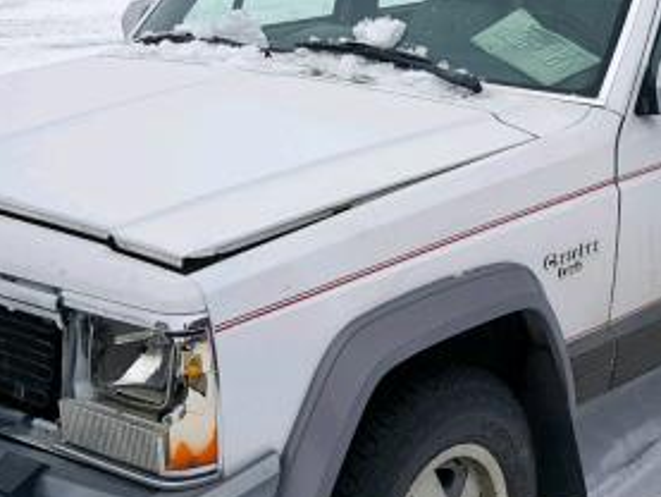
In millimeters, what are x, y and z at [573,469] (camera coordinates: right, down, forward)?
(631, 571, 3509)

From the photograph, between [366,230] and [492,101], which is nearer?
[366,230]

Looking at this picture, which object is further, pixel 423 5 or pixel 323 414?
pixel 423 5

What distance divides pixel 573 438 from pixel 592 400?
0.29 meters

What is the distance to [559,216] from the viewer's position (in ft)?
11.1

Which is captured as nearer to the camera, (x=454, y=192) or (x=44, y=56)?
(x=454, y=192)

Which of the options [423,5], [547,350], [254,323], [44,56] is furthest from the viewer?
[44,56]

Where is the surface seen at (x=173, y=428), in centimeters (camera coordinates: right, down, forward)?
(-31, 35, 265)

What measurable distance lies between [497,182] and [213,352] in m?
0.92

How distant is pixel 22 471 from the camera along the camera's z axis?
275cm

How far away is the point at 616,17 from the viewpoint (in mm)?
3700

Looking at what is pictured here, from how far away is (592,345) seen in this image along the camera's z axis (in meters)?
3.61

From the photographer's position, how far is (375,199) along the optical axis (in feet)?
9.73

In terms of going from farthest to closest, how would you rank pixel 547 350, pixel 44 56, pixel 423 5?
pixel 44 56 → pixel 423 5 → pixel 547 350

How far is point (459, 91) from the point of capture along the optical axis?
364 cm

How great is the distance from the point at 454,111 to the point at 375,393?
0.83 m

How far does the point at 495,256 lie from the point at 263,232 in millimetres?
690

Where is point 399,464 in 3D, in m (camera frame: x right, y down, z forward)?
(0.15, 0.48, 3.00)

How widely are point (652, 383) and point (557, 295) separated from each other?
81.9 inches

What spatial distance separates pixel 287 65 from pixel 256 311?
1.44 meters

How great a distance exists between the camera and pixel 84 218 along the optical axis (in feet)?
9.13

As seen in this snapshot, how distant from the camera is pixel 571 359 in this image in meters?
3.54

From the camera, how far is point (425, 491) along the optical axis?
126 inches
